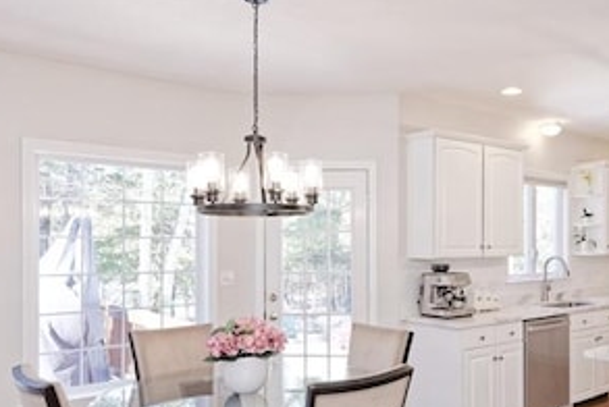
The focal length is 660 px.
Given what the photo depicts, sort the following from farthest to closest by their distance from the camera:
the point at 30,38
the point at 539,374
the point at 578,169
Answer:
1. the point at 578,169
2. the point at 539,374
3. the point at 30,38

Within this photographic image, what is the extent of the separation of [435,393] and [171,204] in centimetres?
225

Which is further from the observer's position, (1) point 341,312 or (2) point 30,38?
(1) point 341,312

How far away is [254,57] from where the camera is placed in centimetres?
385

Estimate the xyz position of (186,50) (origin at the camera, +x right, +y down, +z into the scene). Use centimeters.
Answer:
(-64, -84, 408)

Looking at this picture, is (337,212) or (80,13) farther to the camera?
(337,212)

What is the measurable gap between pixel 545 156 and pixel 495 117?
0.81 meters

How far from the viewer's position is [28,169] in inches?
169

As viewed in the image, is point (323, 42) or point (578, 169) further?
point (578, 169)

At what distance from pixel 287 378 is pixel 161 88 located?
2368mm

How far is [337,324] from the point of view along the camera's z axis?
4.83 m

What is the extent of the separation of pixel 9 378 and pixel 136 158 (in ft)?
5.09

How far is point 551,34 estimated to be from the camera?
3.55 meters

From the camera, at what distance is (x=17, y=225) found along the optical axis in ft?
13.9

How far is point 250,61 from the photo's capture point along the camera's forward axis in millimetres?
4230

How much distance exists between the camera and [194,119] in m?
4.88

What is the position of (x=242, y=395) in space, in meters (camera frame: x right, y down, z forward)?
(-0.27, 0.86, 2.93)

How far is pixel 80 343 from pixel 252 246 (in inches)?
51.2

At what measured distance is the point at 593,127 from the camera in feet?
19.6

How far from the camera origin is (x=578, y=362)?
5.11m

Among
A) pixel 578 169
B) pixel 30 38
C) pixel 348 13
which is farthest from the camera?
pixel 578 169

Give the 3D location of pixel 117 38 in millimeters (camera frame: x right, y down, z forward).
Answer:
(-969, -858, 3910)

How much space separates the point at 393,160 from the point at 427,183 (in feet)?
0.98
